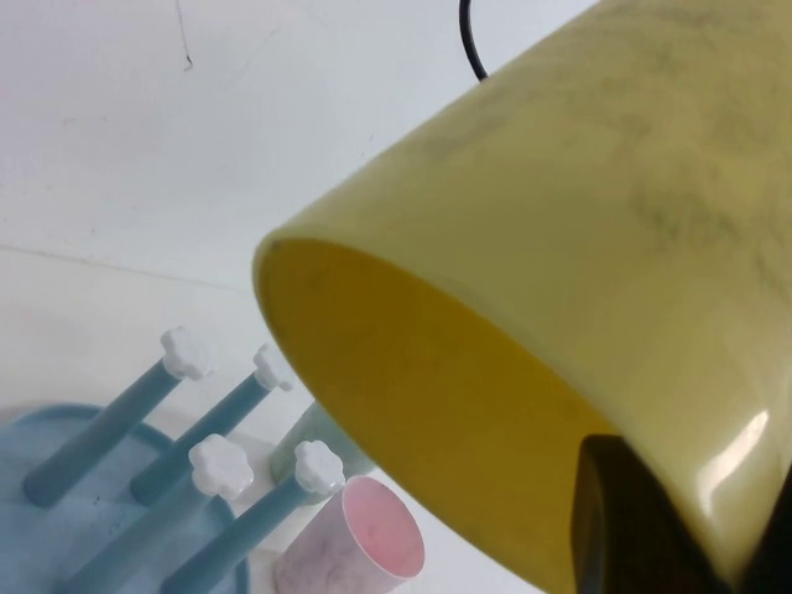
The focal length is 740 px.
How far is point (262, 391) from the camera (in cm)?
45.6
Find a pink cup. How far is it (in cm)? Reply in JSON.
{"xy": [366, 556], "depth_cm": 48.2}
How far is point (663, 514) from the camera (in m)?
0.087
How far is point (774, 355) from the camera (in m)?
0.087
